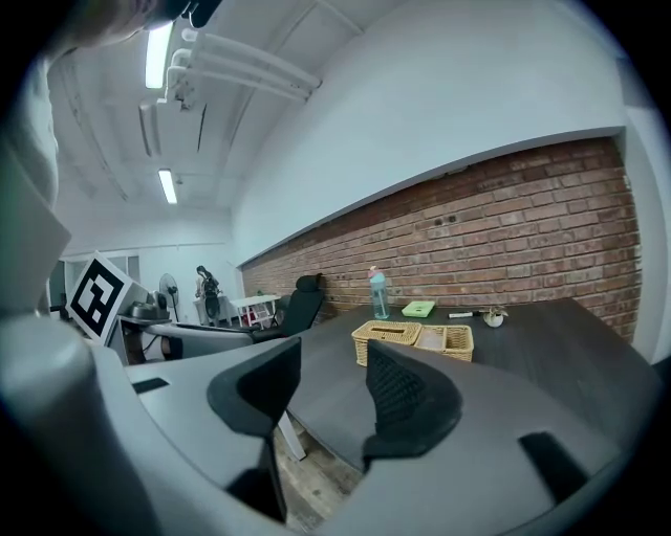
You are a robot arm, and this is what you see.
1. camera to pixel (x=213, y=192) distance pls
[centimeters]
312.1
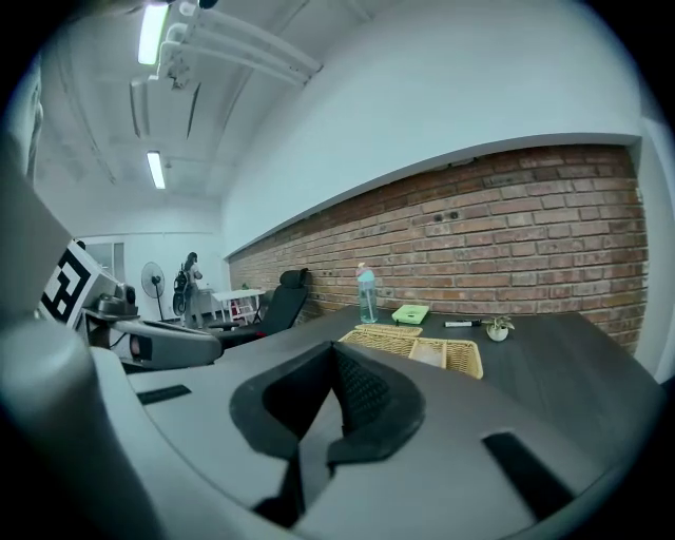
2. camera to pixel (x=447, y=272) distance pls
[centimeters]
65.1
